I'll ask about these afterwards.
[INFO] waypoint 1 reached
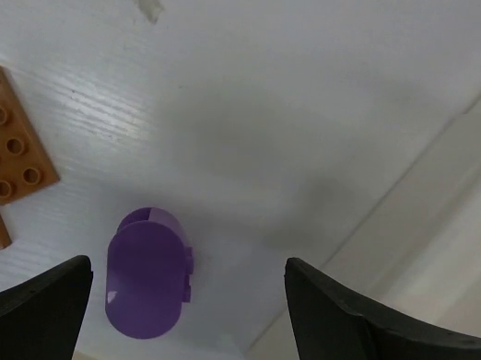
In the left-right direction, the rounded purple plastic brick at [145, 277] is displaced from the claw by 2.1 cm left.
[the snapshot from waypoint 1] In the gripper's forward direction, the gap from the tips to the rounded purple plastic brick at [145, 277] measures 1.0 cm.
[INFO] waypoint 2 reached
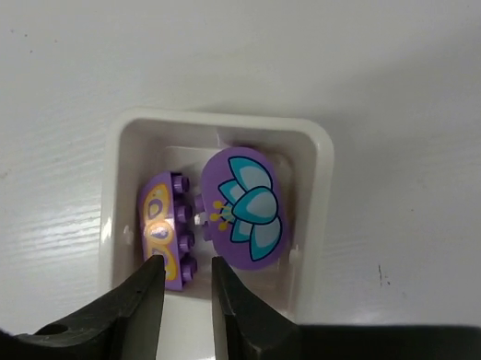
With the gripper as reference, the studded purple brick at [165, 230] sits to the left.
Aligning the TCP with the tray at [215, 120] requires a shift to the right.
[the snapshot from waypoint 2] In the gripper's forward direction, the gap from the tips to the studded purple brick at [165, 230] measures 3.2 cm.
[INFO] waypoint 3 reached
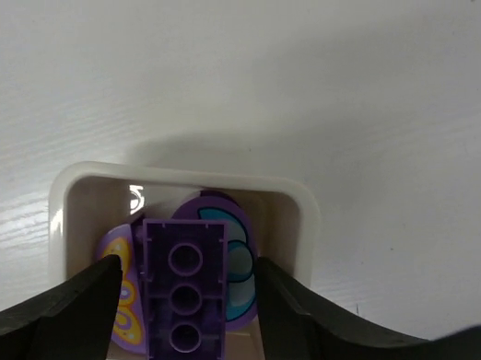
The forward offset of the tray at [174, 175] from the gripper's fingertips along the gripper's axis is 1.3 cm.
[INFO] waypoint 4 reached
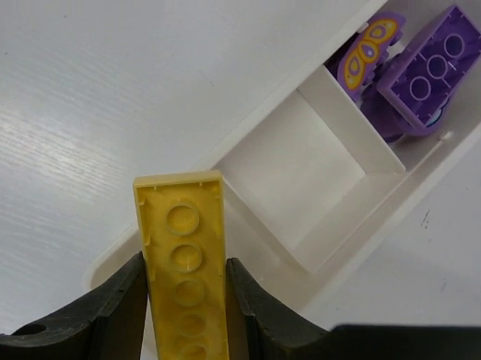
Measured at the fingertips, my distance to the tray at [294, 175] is 12.5 cm.
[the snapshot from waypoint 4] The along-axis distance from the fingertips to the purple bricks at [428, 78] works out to 10.4 cm.
